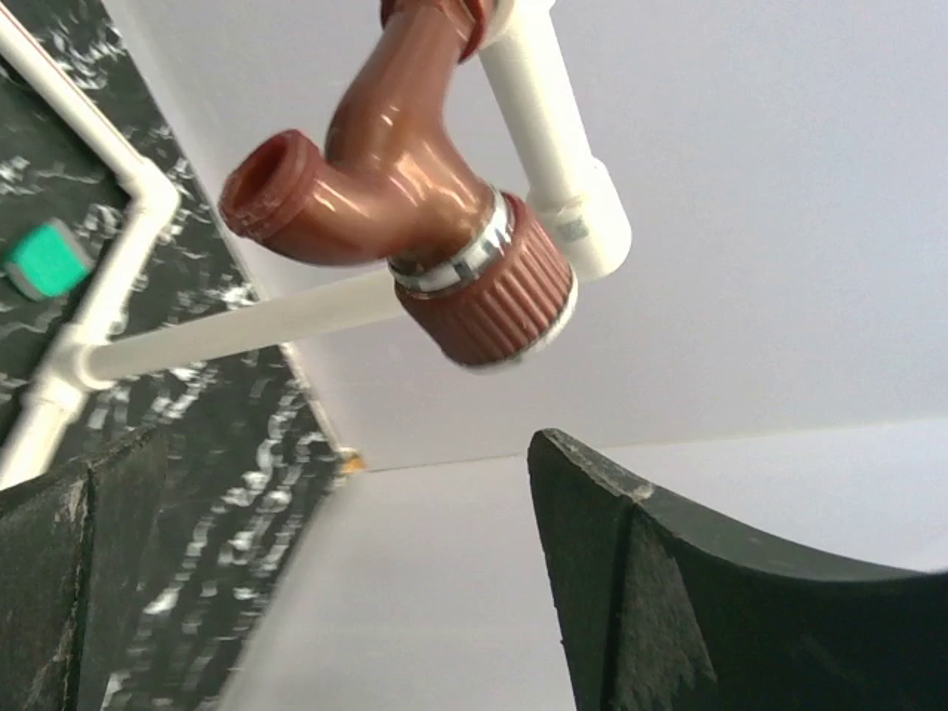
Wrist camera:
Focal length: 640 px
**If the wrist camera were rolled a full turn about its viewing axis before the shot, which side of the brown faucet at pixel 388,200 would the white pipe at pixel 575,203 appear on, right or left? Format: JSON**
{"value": "right"}

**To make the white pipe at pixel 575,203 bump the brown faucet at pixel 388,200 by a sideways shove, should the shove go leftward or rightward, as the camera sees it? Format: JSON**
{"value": "leftward"}

